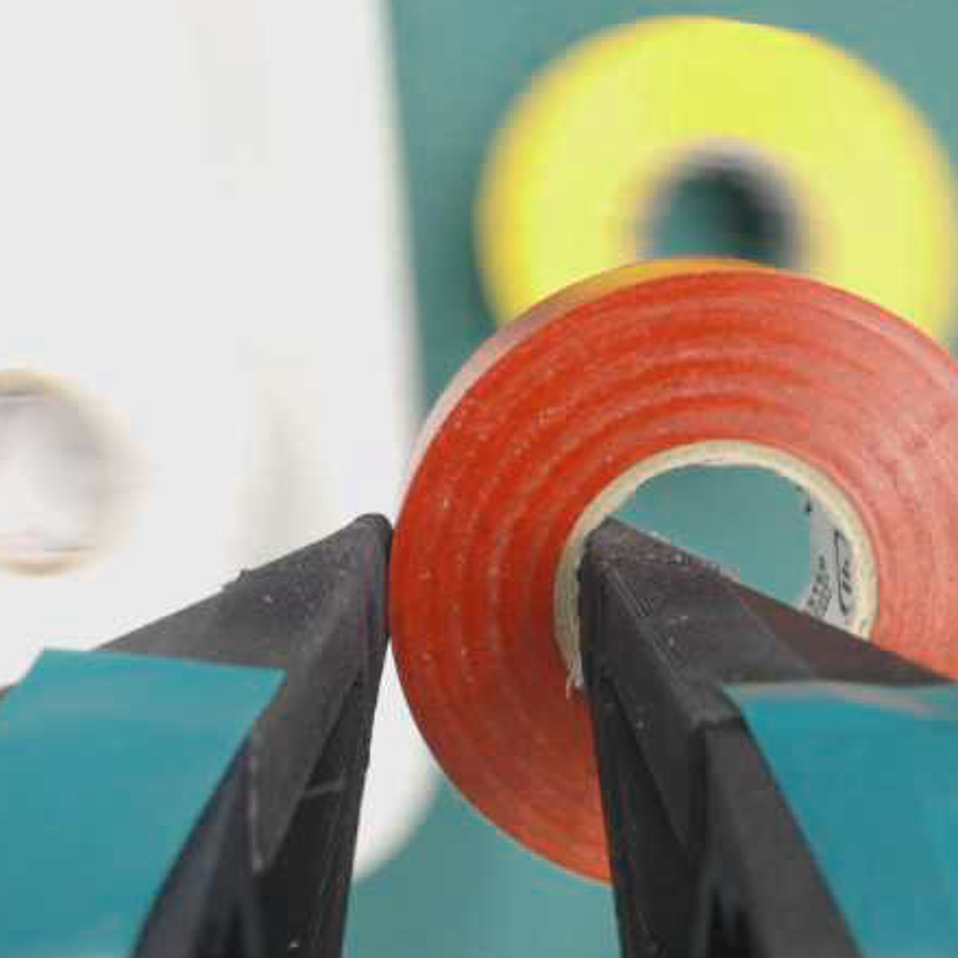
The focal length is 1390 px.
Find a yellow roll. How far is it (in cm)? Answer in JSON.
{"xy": [662, 99], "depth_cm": 22.9}
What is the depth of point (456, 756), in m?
0.15
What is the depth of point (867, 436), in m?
0.14
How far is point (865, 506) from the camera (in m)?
0.15
